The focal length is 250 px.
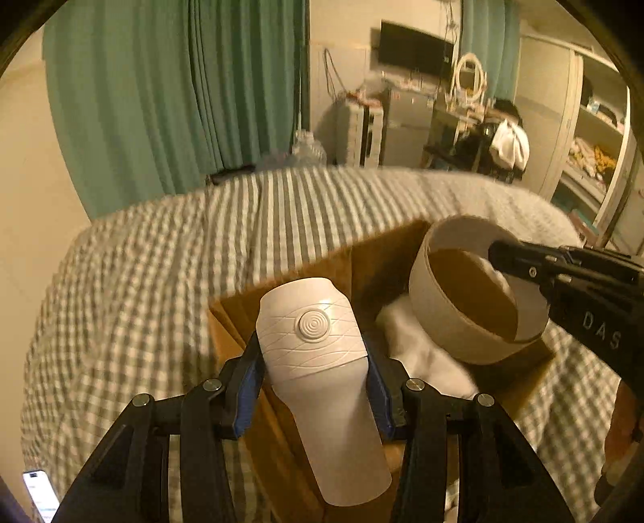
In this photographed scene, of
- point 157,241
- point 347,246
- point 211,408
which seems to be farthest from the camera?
point 157,241

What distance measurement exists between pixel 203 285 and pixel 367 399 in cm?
23.5

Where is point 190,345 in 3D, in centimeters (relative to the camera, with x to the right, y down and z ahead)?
(-12.2, 7.1, 21.4)

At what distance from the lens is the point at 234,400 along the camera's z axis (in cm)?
7.0

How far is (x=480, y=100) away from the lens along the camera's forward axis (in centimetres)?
153.8

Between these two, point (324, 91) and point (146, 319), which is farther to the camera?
point (324, 91)

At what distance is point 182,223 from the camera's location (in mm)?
336

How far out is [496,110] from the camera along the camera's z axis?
153.2cm

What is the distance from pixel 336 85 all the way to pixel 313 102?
23.8 cm

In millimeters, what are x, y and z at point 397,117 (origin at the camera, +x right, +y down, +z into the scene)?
(620, -1161, 1505)

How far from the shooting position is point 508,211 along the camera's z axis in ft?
1.209

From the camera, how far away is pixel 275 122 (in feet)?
5.042

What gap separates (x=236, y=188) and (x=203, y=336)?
27.1 cm

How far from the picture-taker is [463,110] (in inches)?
60.63

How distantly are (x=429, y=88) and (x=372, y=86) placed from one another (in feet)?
1.906

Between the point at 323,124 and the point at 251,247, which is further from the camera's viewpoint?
the point at 323,124

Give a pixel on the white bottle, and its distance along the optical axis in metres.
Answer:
(318,354), 0.089 metres

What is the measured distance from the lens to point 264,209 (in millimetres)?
346
